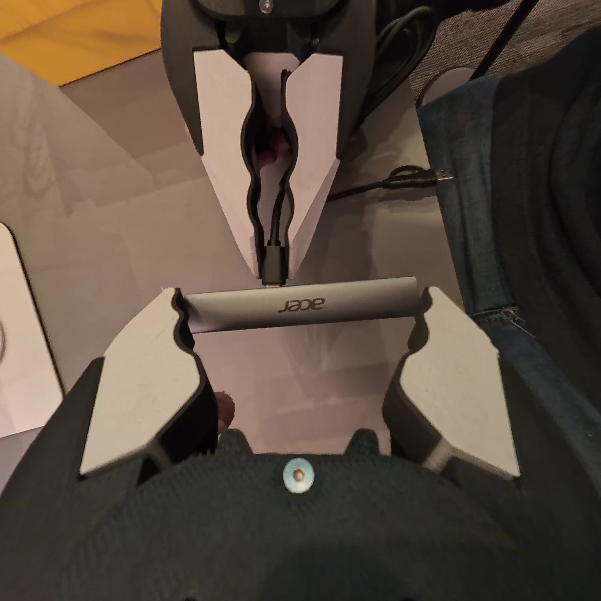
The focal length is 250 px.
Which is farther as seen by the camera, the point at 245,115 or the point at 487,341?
the point at 245,115

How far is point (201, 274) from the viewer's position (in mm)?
243

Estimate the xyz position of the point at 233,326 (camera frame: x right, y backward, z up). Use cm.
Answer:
(-3.5, -13.0, -1.3)

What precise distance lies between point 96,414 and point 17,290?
320mm

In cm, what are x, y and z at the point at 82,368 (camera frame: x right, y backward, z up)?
(-22.8, -26.4, -7.1)

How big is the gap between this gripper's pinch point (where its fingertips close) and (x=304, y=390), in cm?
13.3

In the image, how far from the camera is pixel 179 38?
0.108 m

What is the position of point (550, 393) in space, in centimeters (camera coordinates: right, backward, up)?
(22.2, -22.4, -8.3)

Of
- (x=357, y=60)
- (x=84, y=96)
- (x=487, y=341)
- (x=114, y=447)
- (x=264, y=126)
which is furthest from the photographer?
(x=84, y=96)

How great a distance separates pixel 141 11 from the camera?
0.203 metres

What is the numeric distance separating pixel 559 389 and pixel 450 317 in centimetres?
22.0

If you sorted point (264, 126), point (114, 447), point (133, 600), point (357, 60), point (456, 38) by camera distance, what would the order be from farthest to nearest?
point (456, 38) → point (264, 126) → point (357, 60) → point (114, 447) → point (133, 600)

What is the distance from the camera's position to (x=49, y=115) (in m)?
0.254

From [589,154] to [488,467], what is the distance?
9.68 inches

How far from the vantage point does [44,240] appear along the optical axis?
10.31 inches

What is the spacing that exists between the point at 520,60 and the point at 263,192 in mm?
1140

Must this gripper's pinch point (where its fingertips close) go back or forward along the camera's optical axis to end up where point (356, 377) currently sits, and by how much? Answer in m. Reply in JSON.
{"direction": "forward", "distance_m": 0.086}

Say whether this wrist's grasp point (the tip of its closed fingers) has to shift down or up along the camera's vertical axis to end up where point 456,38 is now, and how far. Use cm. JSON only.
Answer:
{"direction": "up", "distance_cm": 85.4}

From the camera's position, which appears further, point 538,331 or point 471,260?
point 471,260

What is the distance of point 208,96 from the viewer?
0.370 feet

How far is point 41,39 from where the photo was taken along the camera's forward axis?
205 mm

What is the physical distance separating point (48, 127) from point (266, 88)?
10.78 inches

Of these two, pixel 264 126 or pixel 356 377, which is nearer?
pixel 264 126

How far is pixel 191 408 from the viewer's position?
0.066 meters

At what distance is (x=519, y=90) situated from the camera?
23.3 centimetres

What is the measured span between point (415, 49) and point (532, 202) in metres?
0.152

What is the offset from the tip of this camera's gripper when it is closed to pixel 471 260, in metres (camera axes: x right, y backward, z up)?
(0.168, -0.106, 0.029)
